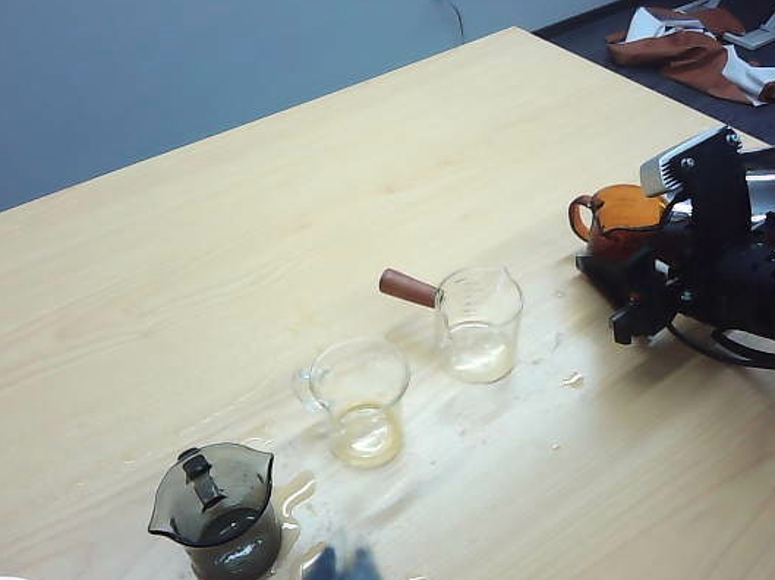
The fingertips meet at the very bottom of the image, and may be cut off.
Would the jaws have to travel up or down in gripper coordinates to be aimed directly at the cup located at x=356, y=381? down
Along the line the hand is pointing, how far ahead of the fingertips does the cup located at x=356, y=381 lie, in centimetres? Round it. 32 cm
